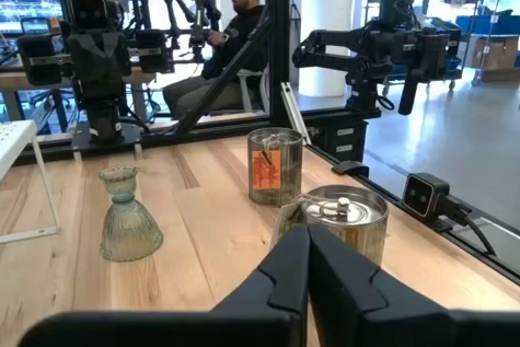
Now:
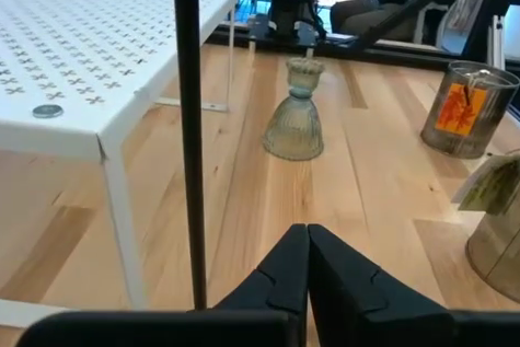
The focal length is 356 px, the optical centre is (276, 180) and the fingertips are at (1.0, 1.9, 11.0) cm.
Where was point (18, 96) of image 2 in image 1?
out of view
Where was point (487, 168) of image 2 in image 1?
[282, 218]
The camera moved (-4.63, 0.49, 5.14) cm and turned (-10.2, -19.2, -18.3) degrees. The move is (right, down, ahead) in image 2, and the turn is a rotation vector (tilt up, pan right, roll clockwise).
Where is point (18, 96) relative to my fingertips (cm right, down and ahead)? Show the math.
Match in image 1: out of view, so can't triangulate
Depth by eye ~ 15.2 cm
Right of the camera ~ -11.2 cm
Down from the camera ~ -3.6 cm
Offset = (right, down, depth) - fingertips = (-11.2, -3.6, 15.2) - (1.0, 1.9, 11.0) = (-12.2, -5.5, 4.2) cm
Between the fingers? no
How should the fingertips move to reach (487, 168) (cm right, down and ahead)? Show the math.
Match in image 1: (282, 218)
Lens distortion: small
With the camera's turn undone = (282, 218) rotated by (10.2, 19.2, 18.3) degrees = (402, 175)
Disparity in x = 402 - 487 = -85 px
Pixels from centre = 402 - 276 = 126 px
Depth = (focal length * move right - pixels from centre * move ahead) / disparity = (356 * (-4.63) - 126 * 5.14) / (-85) = (-1648.28 - 647.64) / (-85) = -2295.92 / (-85) = 27.0 cm
Right of the camera ~ 16.2 cm
Down from the camera ~ -1.0 cm
Offset = (right, down, depth) - fingertips = (16.2, -1.0, 27.0) - (1.0, 1.9, 11.0) = (15.2, -2.9, 16.0) cm
Between the fingers? no
